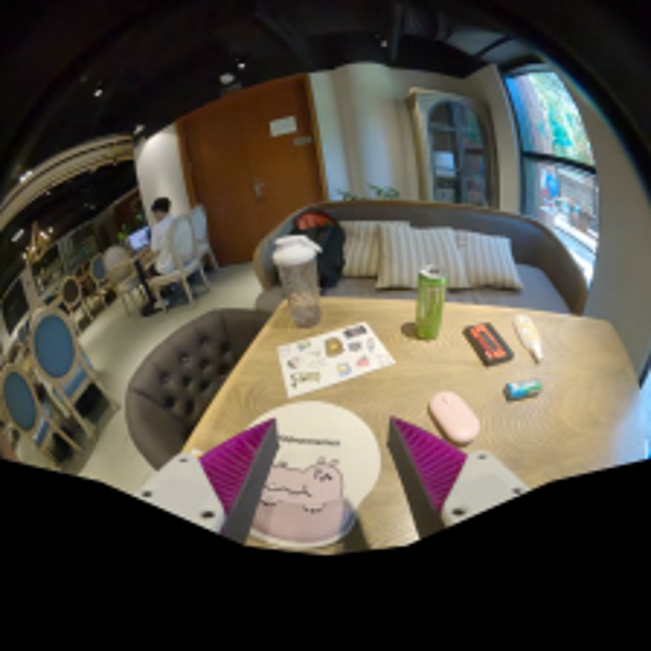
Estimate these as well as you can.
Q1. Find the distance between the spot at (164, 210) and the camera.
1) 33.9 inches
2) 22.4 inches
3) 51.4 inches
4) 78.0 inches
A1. 4

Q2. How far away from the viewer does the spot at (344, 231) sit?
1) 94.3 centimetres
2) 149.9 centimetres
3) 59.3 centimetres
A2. 2

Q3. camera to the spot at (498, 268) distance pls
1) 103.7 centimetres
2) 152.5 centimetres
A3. 1

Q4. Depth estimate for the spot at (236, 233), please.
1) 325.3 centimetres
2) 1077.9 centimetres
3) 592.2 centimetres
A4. 1

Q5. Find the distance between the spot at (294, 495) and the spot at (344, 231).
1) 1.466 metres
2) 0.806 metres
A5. 1

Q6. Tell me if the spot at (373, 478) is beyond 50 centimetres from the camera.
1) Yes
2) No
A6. 2

